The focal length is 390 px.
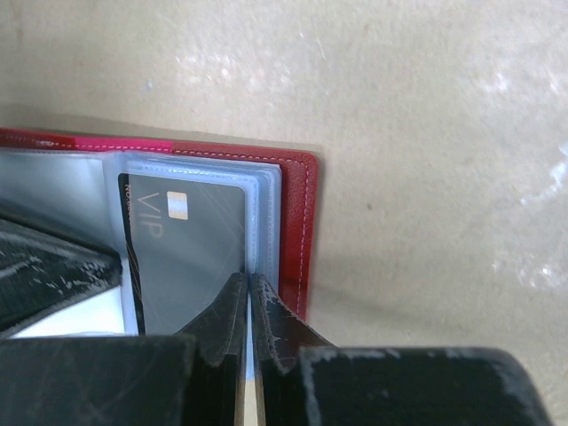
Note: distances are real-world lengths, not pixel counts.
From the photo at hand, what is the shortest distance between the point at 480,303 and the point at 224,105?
0.392ft

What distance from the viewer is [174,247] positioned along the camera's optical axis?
15.5 centimetres

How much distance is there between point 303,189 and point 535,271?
83mm

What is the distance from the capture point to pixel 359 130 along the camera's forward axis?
0.137 metres

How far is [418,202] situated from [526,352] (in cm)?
6.7

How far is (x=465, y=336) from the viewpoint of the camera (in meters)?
0.147

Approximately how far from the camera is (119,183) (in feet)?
0.501

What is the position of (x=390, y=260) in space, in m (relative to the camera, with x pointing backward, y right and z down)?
(-0.147, 0.039, 0.018)

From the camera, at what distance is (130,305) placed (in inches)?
6.63

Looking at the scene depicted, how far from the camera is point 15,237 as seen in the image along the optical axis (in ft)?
0.429

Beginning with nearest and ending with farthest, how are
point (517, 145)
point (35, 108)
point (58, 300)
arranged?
point (517, 145)
point (58, 300)
point (35, 108)

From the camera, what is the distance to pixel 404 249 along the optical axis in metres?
0.145

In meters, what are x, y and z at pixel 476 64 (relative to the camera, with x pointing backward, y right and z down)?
(-0.122, 0.059, -0.045)

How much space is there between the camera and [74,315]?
17.0 centimetres

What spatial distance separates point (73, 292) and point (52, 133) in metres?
0.080

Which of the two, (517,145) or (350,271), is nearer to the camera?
(517,145)

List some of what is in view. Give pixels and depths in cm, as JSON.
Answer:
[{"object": "card", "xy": [192, 248], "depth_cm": 15.4}, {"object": "red cover", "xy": [298, 222], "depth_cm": 14.9}]

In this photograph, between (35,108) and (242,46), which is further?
(35,108)
